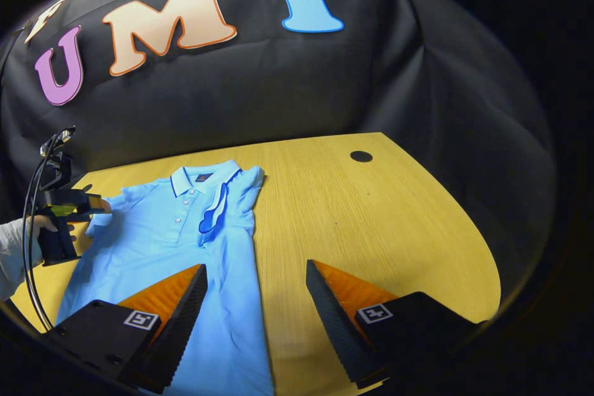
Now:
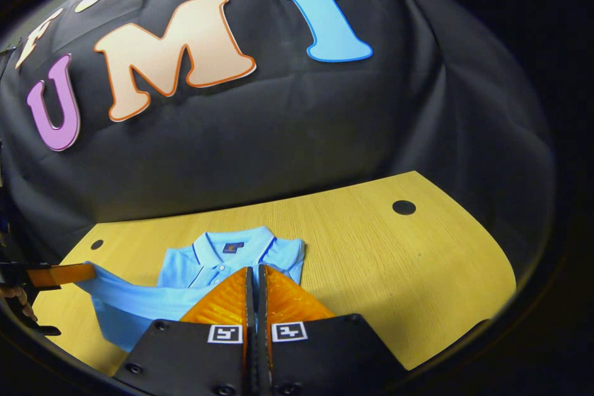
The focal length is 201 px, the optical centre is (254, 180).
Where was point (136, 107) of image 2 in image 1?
[133, 64]
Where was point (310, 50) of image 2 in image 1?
[285, 22]
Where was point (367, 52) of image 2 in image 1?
[338, 26]
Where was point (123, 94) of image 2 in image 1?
[123, 54]
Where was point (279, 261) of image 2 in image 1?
[238, 184]
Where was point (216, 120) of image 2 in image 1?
[199, 74]
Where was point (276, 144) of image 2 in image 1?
[248, 96]
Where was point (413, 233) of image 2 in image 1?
[364, 175]
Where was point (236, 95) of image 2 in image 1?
[217, 55]
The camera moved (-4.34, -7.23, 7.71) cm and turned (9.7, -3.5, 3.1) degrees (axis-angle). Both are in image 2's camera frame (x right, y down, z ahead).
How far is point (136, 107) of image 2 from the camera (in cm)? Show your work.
In image 1: (133, 64)
Lens distortion: too large to triangulate
Estimated depth: about 36.5 cm
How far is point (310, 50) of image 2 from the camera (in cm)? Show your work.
In image 1: (285, 22)
Lens distortion: too large to triangulate
Estimated depth: about 33.7 cm
